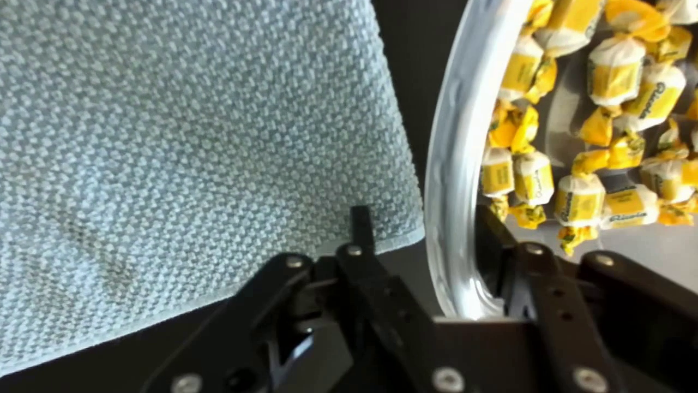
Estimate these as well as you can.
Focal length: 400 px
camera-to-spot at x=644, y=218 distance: 18.2 centimetres
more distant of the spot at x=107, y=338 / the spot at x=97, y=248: the spot at x=107, y=338
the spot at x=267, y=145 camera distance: 15.6 centimetres
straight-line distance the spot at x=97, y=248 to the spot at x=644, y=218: 24.0 centimetres
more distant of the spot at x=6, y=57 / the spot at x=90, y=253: the spot at x=90, y=253
